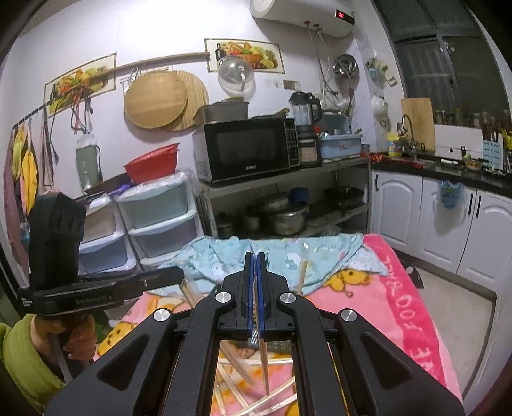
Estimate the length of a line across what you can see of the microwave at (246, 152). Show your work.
Physical size ≈ 25.7 cm
Edge pixels: (241, 120), (250, 176)
Apparent size = sqrt((250 - 241)^2 + (176 - 120)^2) = 57 px
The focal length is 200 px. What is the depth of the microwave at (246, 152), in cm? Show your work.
Distance from the camera = focal length * physical size / apparent size = 200 * 25.7 / 57 = 90.2 cm
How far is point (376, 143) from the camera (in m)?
1.400
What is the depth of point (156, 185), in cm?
72.8
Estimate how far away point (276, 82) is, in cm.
120.8
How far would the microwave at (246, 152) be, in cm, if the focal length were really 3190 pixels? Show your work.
Distance from the camera = focal length * physical size / apparent size = 3190 * 25.7 / 57 = 1438.3 cm
